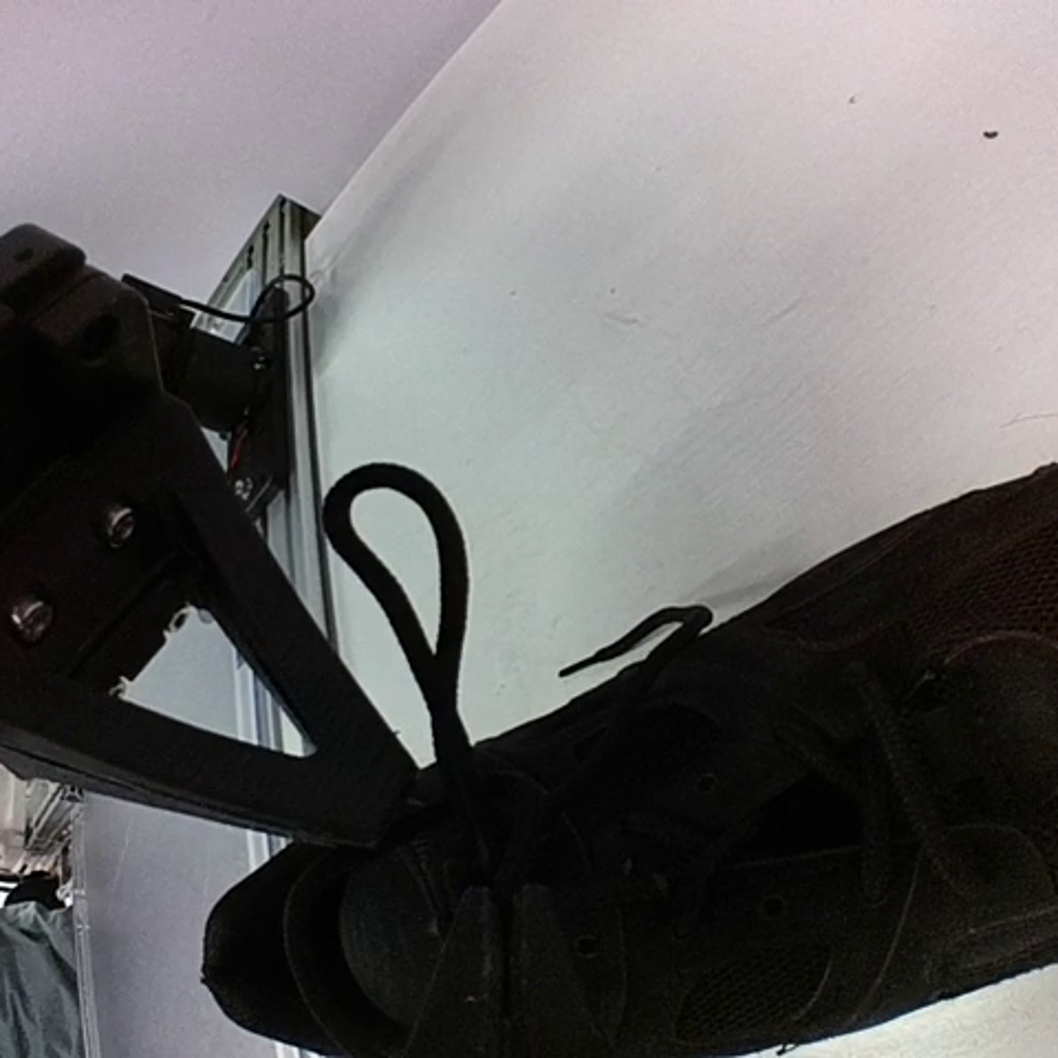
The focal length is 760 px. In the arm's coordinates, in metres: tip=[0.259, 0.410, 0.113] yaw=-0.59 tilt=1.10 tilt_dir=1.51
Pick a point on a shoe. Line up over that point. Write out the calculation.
Shoe: pixel (867, 803)
Spot straight below the gripper: (630, 898)
Error right in the image ≈ 0.034 m
Error up in the image ≈ 0.012 m
Image right, in the arm's axes = (cos(yaw), sin(yaw)) = (cos(-0.59), sin(-0.59)) = (0.831, -0.556)
Image up, in the arm's axes = (-sin(yaw), cos(yaw)) = (0.556, 0.831)
Move = error right × image right + error up × image up = 0.034 × (0.831, -0.556) + 0.012 × (0.556, 0.831) = (0.035, -0.009) m
Target = tip + move = (0.259, 0.410) + (0.035, -0.009) = (0.294, 0.401) m
Length of the move = √(0.035² + (-0.009)²) = 0.036 m
Lined up to begin with (within 0.02 m)? 0.036 ≥ 0.02, so no
